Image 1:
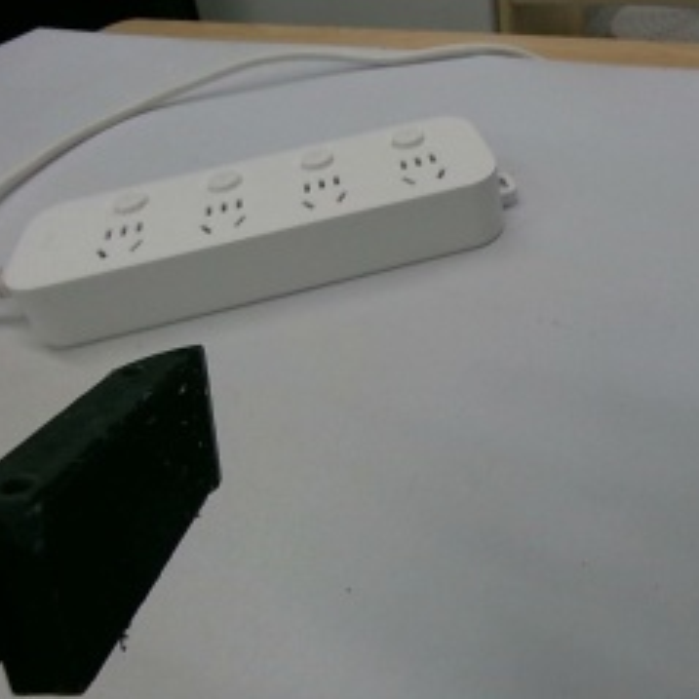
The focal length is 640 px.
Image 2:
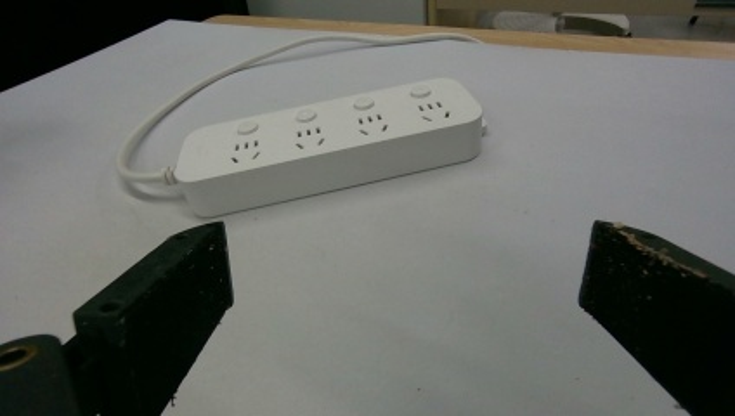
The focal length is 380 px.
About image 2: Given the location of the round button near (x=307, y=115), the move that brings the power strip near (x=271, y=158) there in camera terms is 1.8 cm right, 3.5 cm up and 3.1 cm forward.
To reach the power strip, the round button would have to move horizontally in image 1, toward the left.
